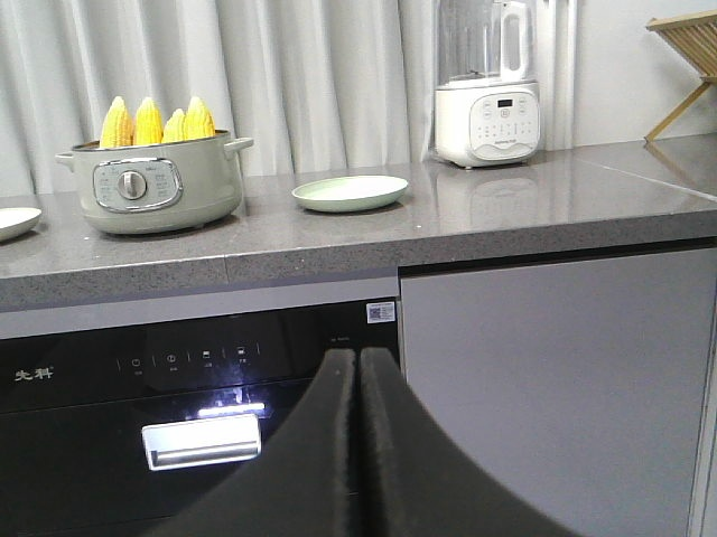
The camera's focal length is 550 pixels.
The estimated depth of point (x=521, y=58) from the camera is 1149 millimeters.
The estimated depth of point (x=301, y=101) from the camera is 1317 millimeters.
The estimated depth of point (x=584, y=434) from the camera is 875 millimeters.
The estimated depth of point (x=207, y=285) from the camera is 740 millimeters.
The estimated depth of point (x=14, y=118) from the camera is 1277 millimeters.
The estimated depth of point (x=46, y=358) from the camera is 765 millimeters.
